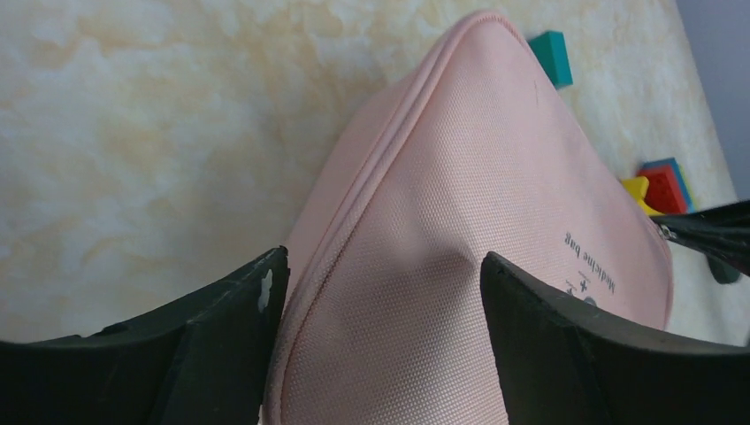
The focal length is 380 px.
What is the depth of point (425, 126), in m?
0.14
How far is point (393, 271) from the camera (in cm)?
12.9
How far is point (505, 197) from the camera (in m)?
0.16
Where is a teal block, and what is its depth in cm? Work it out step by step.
Pixel: (547, 44)
Edges: (543, 33), (569, 85)
Size in pixels = √((569 − 543)² + (85 − 33)²) = 58 px
Actual size ≈ 5.4 cm
Depth = focal length × actual size ÷ size in pixels = 380 × 5.4 ÷ 58 = 35.4 cm
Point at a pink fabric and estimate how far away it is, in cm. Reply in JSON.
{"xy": [464, 174], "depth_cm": 15.0}
